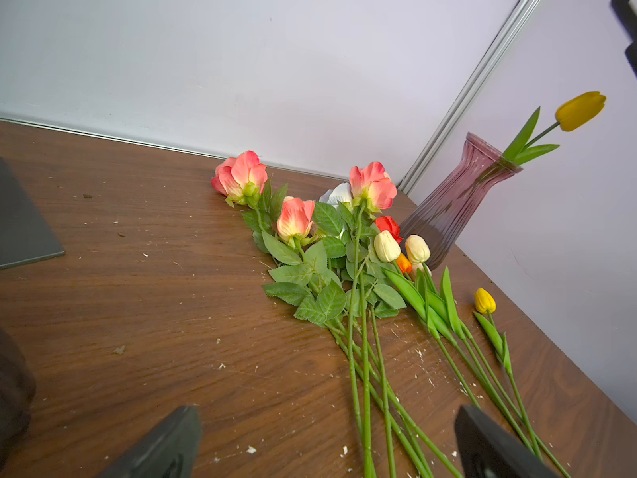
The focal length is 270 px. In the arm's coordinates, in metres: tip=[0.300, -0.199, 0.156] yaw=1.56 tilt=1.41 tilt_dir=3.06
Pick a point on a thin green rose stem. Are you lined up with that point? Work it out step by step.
Thin green rose stem: pixel (383, 377)
Spot straight below the gripper: below the image
Error right in the image ≈ 0.128 m
Error up in the image ≈ 0.111 m
Image right, in the arm's axes = (cos(yaw), sin(yaw)) = (cos(1.56), sin(1.56)) = (0.011, 1.000)
Image up, in the arm's axes = (-sin(yaw), cos(yaw)) = (-1.000, 0.011)
Move = error right × image right + error up × image up = 0.128 × (0.011, 1.000) + 0.111 × (-1.000, 0.011) = (-0.110, 0.129) m
New position = tip + move = (0.300, -0.199) + (-0.110, 0.129) = (0.190, -0.070) m
Distance to move = √((-0.110)² + 0.129²) = 0.170 m
Lined up (within 0.02 m)? 0.170 ≥ 0.02, so no
